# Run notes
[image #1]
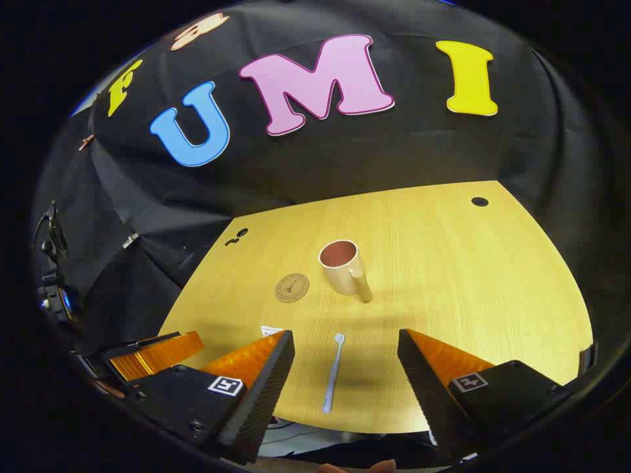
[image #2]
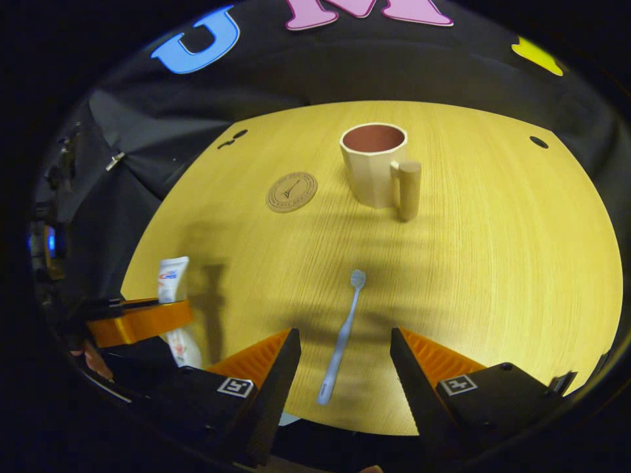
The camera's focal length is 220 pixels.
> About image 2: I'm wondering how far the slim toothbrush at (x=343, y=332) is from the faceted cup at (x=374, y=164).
19.9 cm
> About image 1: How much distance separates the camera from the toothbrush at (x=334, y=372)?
28.1 cm
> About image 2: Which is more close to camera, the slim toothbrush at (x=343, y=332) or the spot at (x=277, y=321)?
the slim toothbrush at (x=343, y=332)
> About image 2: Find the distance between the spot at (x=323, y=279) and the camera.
23.7 cm
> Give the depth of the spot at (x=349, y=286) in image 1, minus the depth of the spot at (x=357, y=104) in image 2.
-8.3 cm
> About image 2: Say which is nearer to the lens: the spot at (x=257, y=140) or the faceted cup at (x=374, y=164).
the faceted cup at (x=374, y=164)
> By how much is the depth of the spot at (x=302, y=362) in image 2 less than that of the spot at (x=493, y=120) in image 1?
15.0 cm
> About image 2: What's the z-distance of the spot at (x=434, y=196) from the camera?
24.7 cm
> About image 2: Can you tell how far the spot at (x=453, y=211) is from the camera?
22.5 cm
